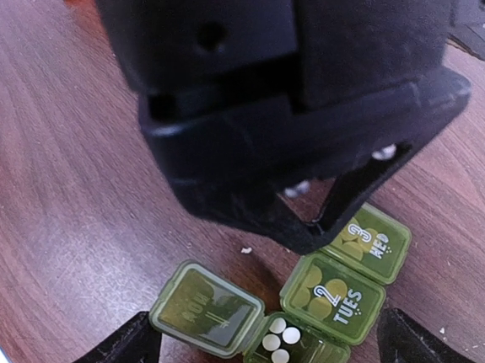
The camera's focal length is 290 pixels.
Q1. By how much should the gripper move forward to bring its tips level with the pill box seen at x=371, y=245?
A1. 31 mm

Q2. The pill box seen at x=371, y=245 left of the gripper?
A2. No

